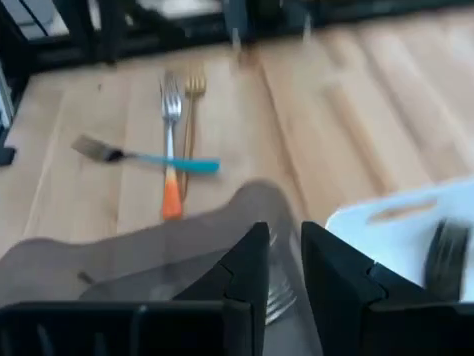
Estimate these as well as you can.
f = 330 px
Must the jaws be moved left so they line up with the white tray seen at (461,212)? True or false? Answer: False.
What's the camera depth reading for the white tray seen at (461,212)? Measure in cm. Round it. Answer: 25 centimetres.
